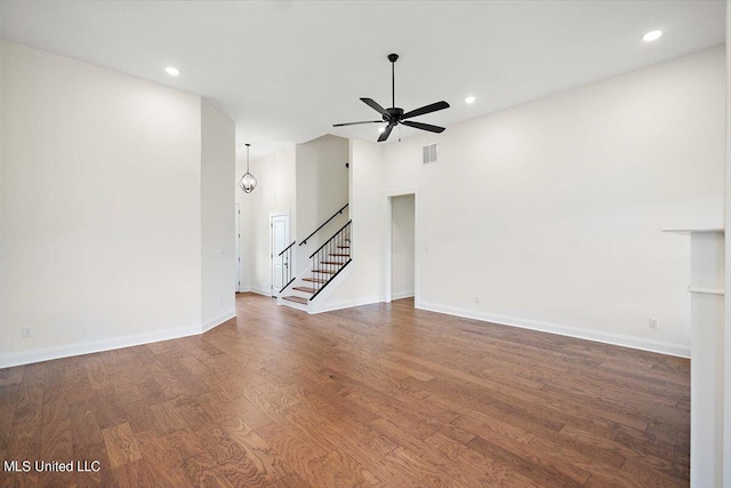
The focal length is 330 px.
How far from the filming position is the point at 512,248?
5422 millimetres

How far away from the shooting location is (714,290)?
1.54m

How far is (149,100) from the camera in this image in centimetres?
449

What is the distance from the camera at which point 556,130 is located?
4.89 meters

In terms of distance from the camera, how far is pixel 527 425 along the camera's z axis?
8.13ft

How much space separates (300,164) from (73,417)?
6.22 metres

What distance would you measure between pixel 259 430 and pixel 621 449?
250 centimetres

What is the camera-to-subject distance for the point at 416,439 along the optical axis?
230 centimetres

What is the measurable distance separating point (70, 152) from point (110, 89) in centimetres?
95

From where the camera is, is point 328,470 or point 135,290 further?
point 135,290

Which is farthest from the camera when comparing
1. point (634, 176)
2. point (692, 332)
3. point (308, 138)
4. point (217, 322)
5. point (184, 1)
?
point (308, 138)

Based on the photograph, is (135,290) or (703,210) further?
(135,290)

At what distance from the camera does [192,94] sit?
15.9 feet

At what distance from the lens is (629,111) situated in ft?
13.9

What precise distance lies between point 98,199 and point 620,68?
6772 mm

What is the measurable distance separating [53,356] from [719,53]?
27.3 ft

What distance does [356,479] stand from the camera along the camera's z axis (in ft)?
6.29

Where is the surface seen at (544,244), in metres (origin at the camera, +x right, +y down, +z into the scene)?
(2.75, 0.00, 5.05)

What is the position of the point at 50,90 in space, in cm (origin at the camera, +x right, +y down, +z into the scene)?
(-367, -178, 383)

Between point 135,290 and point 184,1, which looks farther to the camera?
point 135,290

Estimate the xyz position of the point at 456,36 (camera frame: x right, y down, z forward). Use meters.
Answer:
(0.96, -2.20, 3.48)

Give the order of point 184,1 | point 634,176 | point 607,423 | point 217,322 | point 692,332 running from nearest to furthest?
point 692,332 < point 607,423 < point 184,1 < point 634,176 < point 217,322

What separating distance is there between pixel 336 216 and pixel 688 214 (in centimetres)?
643
